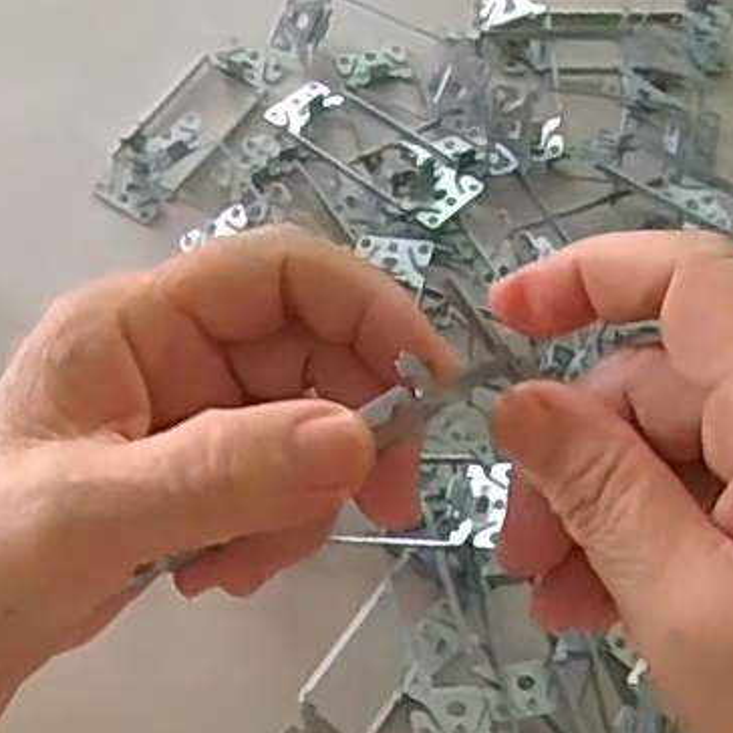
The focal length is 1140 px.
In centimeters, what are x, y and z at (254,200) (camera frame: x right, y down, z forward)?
(-4.8, -7.1, 49.9)

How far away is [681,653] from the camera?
0.214m

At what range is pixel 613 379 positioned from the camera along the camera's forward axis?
0.248 m

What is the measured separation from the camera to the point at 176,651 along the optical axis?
0.427 metres

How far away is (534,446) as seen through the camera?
0.242 metres

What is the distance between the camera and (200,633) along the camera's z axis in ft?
1.407

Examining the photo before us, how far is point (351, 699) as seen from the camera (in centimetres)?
40.4

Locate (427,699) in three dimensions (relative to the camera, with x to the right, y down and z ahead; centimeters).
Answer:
(2.1, 11.5, 38.4)

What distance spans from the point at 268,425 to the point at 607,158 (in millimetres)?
307

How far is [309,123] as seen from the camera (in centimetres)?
52.5

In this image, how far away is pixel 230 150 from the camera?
0.515 m

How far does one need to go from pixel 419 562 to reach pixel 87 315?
0.650 feet

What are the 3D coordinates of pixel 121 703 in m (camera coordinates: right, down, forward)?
(-0.091, 0.127, 0.420)

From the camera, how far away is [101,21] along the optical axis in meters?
0.568

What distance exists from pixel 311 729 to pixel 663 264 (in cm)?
23.4
